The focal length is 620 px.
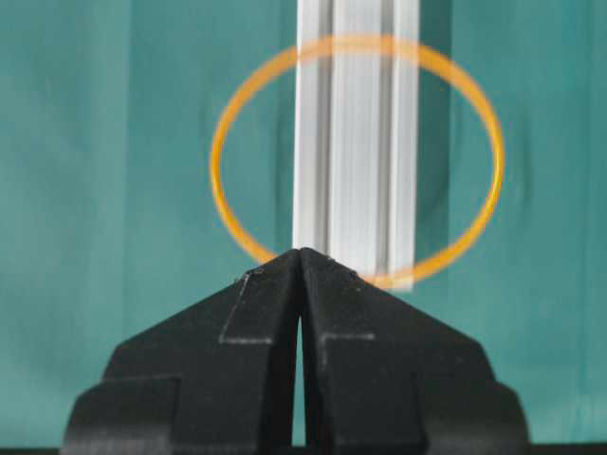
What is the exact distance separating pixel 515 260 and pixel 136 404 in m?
0.30

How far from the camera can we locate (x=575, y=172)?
33.2cm

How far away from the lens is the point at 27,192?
1.088ft

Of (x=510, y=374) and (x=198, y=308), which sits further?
(x=510, y=374)

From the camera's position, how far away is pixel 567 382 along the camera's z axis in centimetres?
34.2

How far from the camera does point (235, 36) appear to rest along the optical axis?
32.9 centimetres

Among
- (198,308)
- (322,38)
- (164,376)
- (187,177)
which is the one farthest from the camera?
(187,177)

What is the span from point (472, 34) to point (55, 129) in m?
0.23

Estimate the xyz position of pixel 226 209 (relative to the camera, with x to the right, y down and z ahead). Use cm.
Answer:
(-3.6, -1.3, 30.3)

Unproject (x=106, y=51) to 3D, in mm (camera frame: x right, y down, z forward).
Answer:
(-103, -99, 329)

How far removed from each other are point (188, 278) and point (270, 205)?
0.06 m

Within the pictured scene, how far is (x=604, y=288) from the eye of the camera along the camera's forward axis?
338 mm

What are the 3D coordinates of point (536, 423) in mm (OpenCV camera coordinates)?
(132, 104, 342)

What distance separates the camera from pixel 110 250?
0.34m

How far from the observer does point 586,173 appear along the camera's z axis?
33.2 centimetres

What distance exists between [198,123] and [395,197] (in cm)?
11.3

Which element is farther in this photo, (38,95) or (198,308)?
(38,95)

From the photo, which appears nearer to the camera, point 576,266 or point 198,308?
point 198,308

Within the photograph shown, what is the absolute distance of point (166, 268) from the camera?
33.8cm

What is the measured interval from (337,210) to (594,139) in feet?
0.48

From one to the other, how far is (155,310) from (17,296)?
75mm

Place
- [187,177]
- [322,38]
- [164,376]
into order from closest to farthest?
[164,376], [322,38], [187,177]

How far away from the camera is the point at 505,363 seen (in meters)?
0.34
